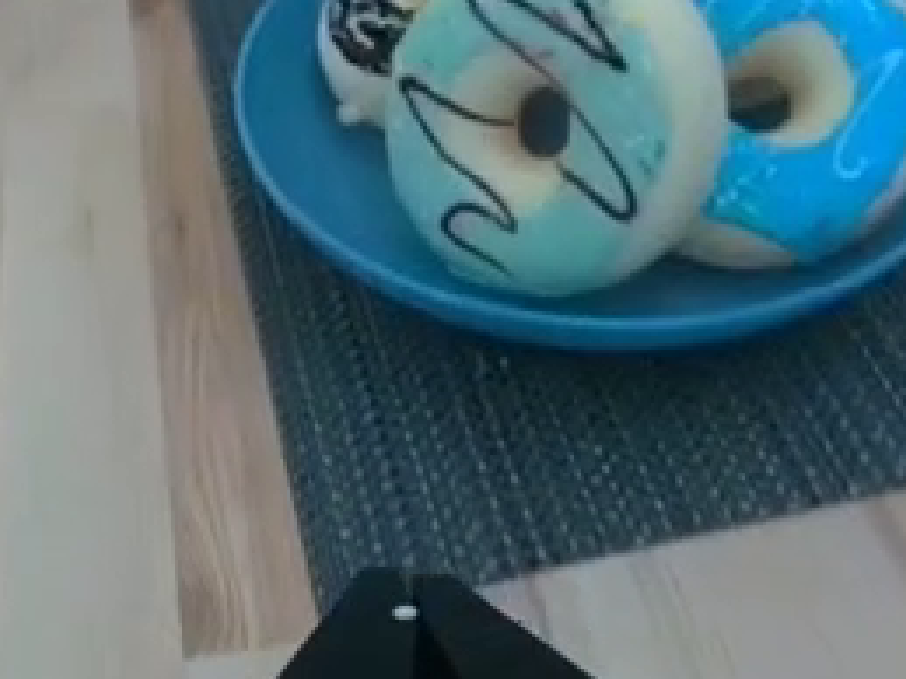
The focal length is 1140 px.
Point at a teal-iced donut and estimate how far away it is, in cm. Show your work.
Location: (554, 110)
Edges: (394, 84), (720, 149)
Size in the image = √((720 - 394)² + (149 - 84)²) = 332 px
True size ≈ 7.8 cm
Distance from the camera = focal length × true size / size in the image = 1140 × 7.8 / 332 = 26.8 cm
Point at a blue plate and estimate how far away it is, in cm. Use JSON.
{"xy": [624, 320], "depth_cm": 24.8}
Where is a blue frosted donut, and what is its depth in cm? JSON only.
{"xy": [820, 33], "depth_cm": 27.0}
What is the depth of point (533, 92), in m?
0.270
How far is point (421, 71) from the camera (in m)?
0.274
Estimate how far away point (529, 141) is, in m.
0.276
